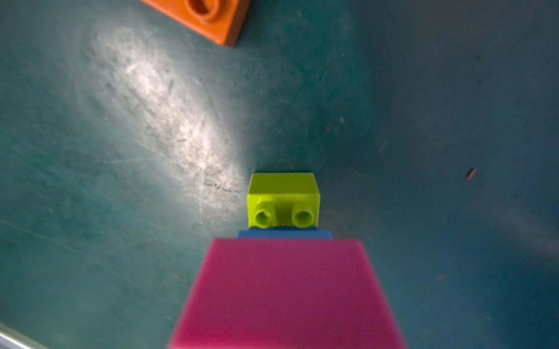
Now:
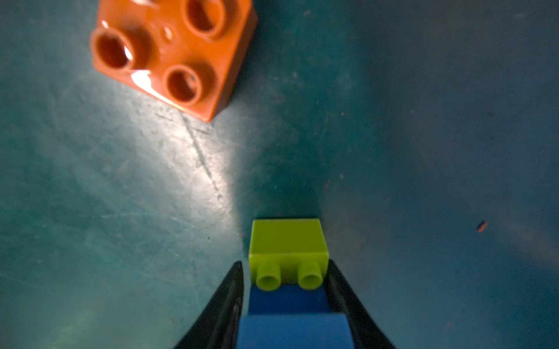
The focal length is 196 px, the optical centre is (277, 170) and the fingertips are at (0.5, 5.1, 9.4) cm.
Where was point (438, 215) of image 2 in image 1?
[430, 162]
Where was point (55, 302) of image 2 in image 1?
[66, 255]
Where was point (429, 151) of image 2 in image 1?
[422, 95]
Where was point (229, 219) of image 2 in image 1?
[235, 165]
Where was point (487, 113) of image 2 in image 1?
[475, 57]
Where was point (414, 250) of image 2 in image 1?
[409, 198]
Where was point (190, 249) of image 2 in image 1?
[197, 197]
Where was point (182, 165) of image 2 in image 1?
[192, 107]
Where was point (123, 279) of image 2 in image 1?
[132, 230]
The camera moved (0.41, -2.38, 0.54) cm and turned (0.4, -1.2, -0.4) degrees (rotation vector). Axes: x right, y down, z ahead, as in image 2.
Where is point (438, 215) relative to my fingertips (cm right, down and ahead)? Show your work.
In image 1: (430, 162)
Lens distortion: small
Corrected for the turn = (430, 162) rotated by (-0.4, 1.2, 0.4) degrees = (437, 164)
Shift in y = 164 - 215 = -51 px
Pixels from centre = 164 - 170 = -6 px
Depth = (focal length · move down - pixels from centre · move ahead) / shift = (196 · (-2.38) - (-6) · 0.54) / (-51) = (-466.48 - (-3.24)) / (-51) = -463.24 / (-51) = 9.1 cm
Right of the camera = (x - centre x) · depth / focal length = (438 - 277) · 9.1 / 196 = 7.5 cm
Down from the camera = (y - centre y) · depth / focal length = (215 - 170) · 9.1 / 196 = 2.1 cm
Offset = (right, down, depth) - fingertips = (7.5, 2.1, 9.1) - (0.5, 5.1, 9.4) = (7.0, -3.0, -0.3) cm
Is that point where the fingertips would close? no
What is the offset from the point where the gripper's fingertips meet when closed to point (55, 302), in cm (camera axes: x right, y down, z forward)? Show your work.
In image 1: (66, 255)
Lens distortion: small
Corrected for the turn = (66, 255) rotated by (-0.4, 1.2, 0.4) degrees = (73, 253)
Shift in y = 253 - 302 = -49 px
Pixels from centre = 253 - 170 = 83 px
Depth = (focal length · move down - pixels from centre · move ahead) / shift = (196 · (-2.38) - 83 · 0.54) / (-49) = (-466.48 - 44.82) / (-49) = -511.3 / (-49) = 10.4 cm
Right of the camera ≈ -11.8 cm
Down from the camera ≈ 6.5 cm
Offset = (right, down, depth) - fingertips = (-11.8, 6.5, 10.4) - (0.5, 5.1, 9.4) = (-12.3, 1.4, 1.0) cm
Is that point where the fingertips would close? no
